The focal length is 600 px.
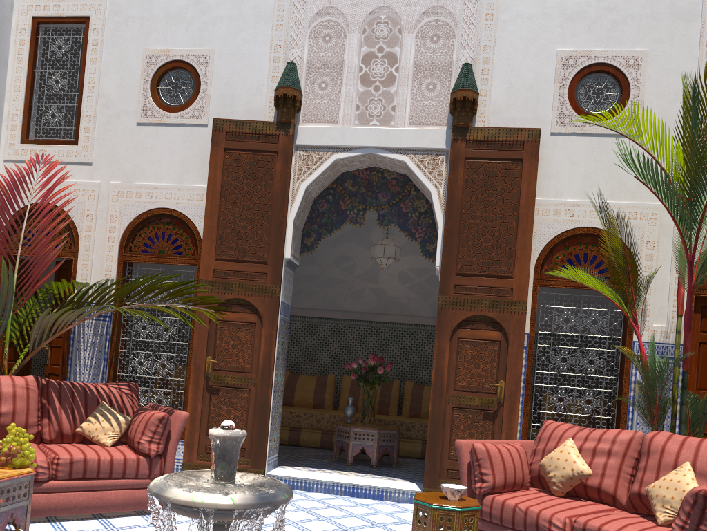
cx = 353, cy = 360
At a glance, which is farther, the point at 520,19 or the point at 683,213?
the point at 520,19

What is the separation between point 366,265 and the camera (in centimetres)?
648

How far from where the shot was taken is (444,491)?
2.64 m

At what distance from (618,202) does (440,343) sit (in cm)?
147

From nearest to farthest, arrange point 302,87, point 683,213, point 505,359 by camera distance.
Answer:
point 683,213, point 505,359, point 302,87

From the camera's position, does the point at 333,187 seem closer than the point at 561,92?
No

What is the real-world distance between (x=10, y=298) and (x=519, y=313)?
3.04 metres

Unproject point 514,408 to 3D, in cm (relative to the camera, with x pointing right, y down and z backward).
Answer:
(104, 31, -390)

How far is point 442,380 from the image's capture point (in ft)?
13.1

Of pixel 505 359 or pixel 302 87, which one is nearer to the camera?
pixel 505 359

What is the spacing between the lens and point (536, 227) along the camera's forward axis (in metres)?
3.98

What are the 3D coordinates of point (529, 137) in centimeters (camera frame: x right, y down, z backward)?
(115, -145, -394)

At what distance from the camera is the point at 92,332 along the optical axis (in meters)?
4.42

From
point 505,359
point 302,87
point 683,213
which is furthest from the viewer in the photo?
point 302,87

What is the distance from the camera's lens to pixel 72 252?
4.47 m

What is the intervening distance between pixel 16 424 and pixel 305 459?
93.5 inches

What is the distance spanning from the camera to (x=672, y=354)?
3836 millimetres

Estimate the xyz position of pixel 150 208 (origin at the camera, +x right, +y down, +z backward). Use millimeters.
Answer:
(-1469, -1106, -4384)

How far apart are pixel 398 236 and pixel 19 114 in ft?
11.7

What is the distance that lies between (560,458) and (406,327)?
362 centimetres

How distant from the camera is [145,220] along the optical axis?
14.5 ft

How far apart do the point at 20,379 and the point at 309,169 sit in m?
2.28

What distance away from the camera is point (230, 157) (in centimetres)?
421
